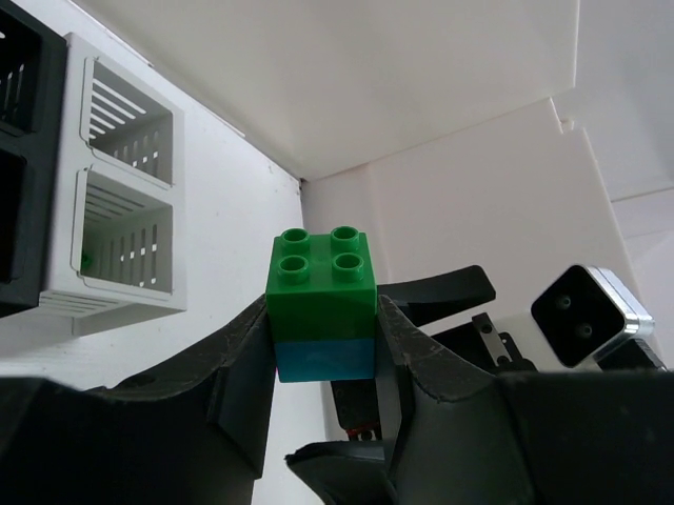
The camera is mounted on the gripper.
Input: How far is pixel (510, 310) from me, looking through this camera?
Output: ~28.4in
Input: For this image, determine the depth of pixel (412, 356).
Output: ~3.5in
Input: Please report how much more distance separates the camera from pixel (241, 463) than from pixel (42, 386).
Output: ~2.2in
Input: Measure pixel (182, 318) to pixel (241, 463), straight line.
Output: ~17.1in
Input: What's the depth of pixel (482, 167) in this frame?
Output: ~31.2in
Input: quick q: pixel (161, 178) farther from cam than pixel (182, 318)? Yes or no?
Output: no
